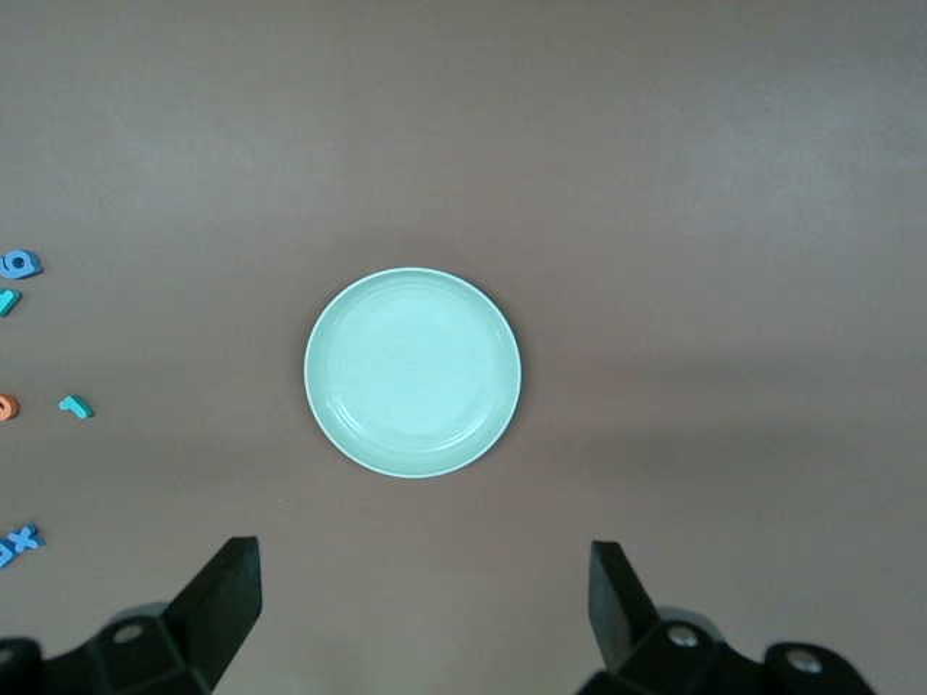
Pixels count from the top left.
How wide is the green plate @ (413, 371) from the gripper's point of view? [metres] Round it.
0.20 m.
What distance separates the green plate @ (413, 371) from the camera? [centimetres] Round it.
53 cm.
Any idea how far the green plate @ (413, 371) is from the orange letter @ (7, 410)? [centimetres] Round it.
40 cm.
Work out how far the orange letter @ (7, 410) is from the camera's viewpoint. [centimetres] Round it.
54 cm.
